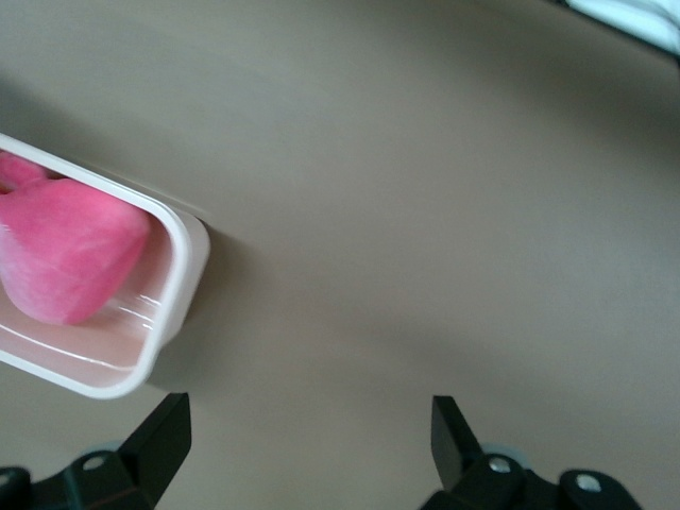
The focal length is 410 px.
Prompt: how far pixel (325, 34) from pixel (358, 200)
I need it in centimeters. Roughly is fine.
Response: The 3D distance between pixel (325, 34) and pixel (358, 200) comes to 22 centimeters.

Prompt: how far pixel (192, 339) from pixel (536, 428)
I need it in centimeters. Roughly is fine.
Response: The 3D distance between pixel (192, 339) and pixel (536, 428) comes to 51 centimeters.

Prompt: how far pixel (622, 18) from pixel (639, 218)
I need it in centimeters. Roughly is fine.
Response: The 3D distance between pixel (622, 18) and pixel (639, 218) comes to 25 centimeters.

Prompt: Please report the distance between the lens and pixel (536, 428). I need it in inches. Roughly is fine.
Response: Along the camera's viewing axis, pixel (536, 428) is 23 inches out.

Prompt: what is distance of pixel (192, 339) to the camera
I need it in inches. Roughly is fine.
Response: Looking through the camera, pixel (192, 339) is about 23 inches away.

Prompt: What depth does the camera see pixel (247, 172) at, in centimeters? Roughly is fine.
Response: From where the picture was taken, pixel (247, 172) is about 57 centimeters away.

